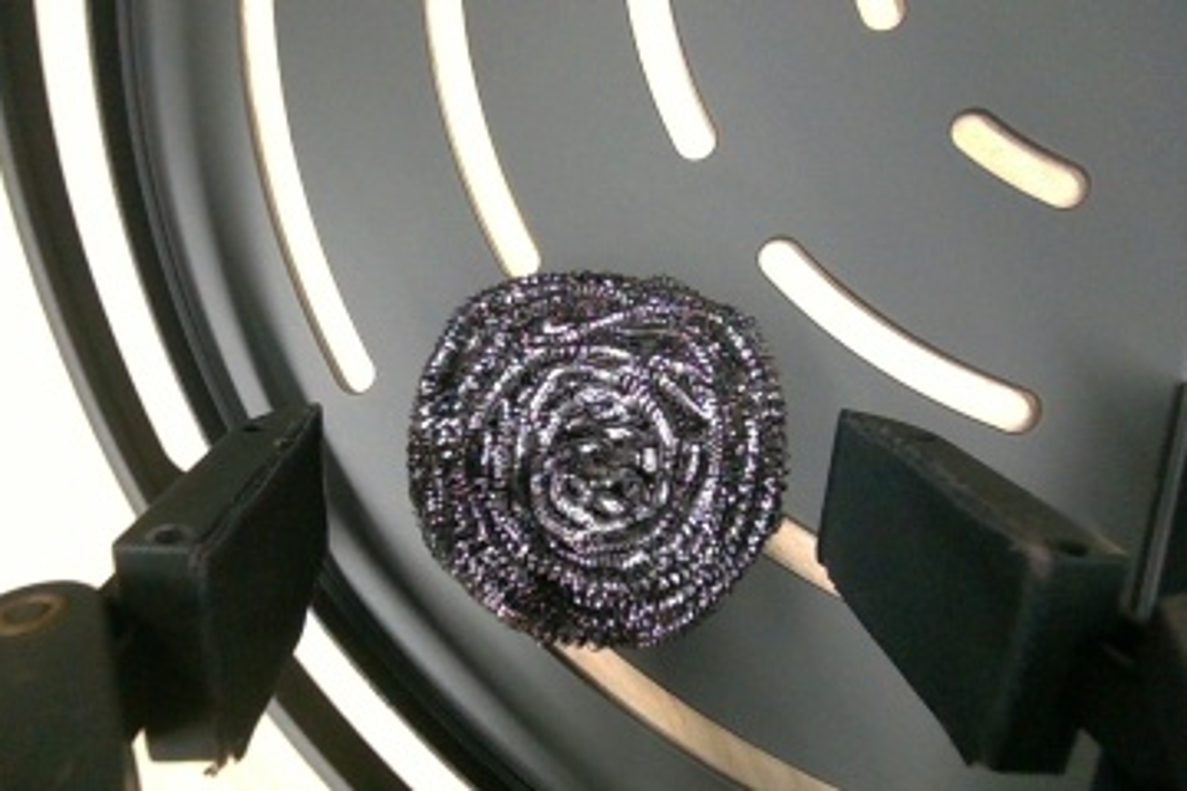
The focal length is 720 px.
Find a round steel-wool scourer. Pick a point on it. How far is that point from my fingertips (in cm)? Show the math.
Where the fingertips would meet: at (560, 436), depth ≈ 11.2 cm
Round steel-wool scourer: at (598, 449), depth ≈ 10.4 cm
Ahead = object depth - fingertip depth = 10.4 - 11.2 = -0.8 cm
Right of the fingertips ≈ 0.5 cm
Down from the fingertips ≈ 0.1 cm
Total distance = √(ahead² + right² + down²) = √((-0.8)² + 0.5² + 0.1²) = 0.9 cm
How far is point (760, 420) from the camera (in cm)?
10.4
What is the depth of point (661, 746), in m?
0.14
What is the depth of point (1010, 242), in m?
0.13
